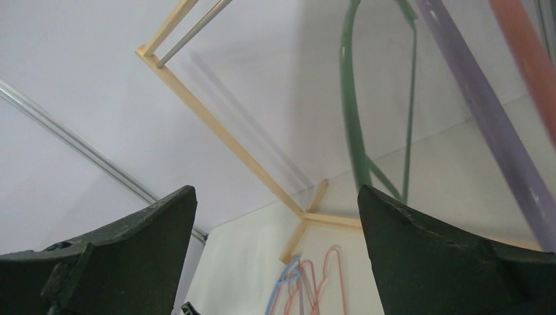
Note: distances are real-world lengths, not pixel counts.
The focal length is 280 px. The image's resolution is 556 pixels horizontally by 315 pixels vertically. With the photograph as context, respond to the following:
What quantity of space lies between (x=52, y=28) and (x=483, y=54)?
1.007 metres

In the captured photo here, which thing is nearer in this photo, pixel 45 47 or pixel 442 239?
pixel 442 239

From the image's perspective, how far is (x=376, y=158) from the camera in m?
0.821

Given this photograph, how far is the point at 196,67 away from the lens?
27.89 inches

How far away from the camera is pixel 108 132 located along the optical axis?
882 millimetres

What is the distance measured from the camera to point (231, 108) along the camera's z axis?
77.3 centimetres

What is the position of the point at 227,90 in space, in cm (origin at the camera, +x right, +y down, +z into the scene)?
(-13.8, -17.6, 73.9)

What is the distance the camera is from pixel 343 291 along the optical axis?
60.3 centimetres

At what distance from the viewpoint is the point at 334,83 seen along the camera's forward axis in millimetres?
692

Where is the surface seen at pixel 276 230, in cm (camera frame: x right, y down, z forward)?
(-1.3, 22.7, 88.2)

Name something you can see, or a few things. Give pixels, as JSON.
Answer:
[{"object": "grey-green hanger", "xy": [351, 105]}]

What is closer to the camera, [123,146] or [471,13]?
[471,13]

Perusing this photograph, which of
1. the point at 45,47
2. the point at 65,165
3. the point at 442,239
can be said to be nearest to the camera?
the point at 442,239

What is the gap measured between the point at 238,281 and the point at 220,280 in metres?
0.088

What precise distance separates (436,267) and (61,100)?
1032 millimetres

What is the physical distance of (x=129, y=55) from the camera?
0.706 metres

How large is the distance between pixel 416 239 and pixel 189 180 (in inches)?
37.88

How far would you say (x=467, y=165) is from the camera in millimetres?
621
